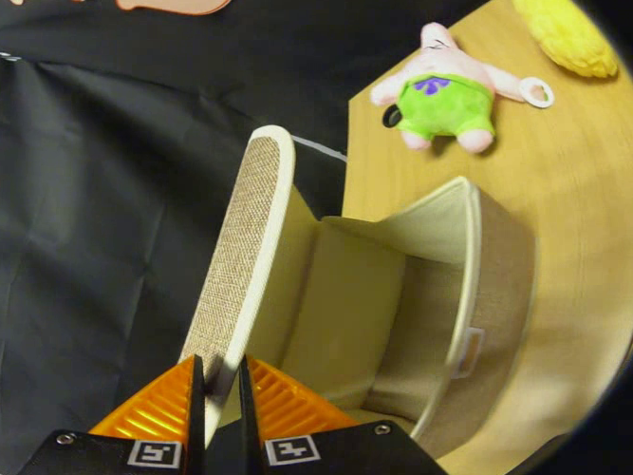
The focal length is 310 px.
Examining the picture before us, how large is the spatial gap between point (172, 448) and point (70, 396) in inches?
37.54

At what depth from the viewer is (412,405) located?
33.0cm

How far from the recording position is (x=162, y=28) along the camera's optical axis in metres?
0.584

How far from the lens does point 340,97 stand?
85.1 centimetres

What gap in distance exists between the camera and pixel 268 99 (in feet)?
2.927

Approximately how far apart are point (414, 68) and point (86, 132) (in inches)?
35.79

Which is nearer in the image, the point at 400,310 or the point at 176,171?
the point at 400,310

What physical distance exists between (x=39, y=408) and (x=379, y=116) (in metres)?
1.308

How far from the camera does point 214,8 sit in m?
0.529

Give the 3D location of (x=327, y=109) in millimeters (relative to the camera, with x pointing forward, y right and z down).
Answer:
(916, 60, -455)

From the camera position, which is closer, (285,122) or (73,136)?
(73,136)

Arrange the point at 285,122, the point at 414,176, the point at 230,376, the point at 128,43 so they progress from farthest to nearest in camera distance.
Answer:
the point at 285,122, the point at 128,43, the point at 414,176, the point at 230,376

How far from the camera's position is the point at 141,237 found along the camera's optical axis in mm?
764

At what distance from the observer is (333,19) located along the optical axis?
552mm

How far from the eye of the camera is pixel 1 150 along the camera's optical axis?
0.559m

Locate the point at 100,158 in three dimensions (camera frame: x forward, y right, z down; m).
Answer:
(0.721, -0.617, -0.273)

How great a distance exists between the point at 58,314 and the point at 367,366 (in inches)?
31.67

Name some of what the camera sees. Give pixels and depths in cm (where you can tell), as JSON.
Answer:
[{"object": "storage box", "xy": [455, 319]}, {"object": "wooden table", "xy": [578, 186]}, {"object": "yellow cushion", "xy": [564, 27]}, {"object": "black cloth wall", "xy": [46, 254], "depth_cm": 62.1}, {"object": "pink plush toy", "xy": [445, 101], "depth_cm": 32.9}]
